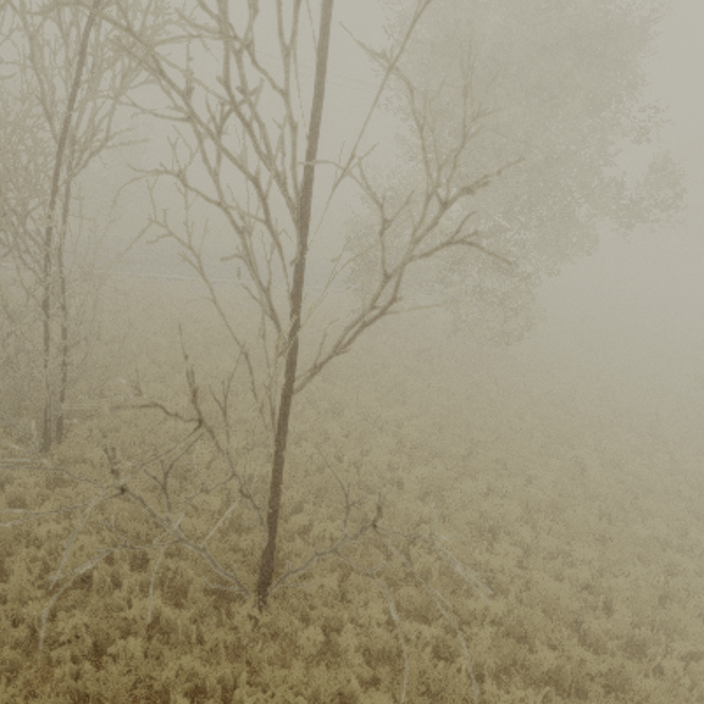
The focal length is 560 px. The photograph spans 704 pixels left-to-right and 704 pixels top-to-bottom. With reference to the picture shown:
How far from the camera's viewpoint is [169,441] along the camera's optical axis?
12313 millimetres

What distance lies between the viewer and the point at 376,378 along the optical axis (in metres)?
17.4

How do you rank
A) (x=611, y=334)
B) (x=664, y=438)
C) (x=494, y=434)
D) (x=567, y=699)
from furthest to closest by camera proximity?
(x=611, y=334), (x=664, y=438), (x=494, y=434), (x=567, y=699)

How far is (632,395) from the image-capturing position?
20.1m

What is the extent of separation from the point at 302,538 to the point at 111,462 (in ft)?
16.7

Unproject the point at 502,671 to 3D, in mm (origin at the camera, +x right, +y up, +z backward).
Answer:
(2298, -4820, -8583)

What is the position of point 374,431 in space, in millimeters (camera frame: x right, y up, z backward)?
(620, -2038, -14659)

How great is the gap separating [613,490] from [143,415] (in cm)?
1094

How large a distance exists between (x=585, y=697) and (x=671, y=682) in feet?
4.80

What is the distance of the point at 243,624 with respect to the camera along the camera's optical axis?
8.63 m

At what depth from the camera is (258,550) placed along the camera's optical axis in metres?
9.50

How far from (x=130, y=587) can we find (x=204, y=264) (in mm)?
19884

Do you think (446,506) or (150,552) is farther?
(446,506)

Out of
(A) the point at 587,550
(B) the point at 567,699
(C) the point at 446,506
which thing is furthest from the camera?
(C) the point at 446,506

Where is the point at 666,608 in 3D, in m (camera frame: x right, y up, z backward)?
(5.88, -4.77, -10.47)

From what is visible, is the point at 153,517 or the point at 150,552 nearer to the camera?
the point at 153,517

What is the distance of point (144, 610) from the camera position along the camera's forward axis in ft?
26.4

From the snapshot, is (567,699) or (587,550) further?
(587,550)

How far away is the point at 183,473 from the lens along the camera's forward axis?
11389 millimetres

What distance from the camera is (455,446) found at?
45.9 ft

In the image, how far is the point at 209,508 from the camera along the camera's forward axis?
10.3 m

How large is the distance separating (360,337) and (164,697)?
46.2 feet

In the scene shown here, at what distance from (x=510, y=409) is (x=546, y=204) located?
6259 millimetres
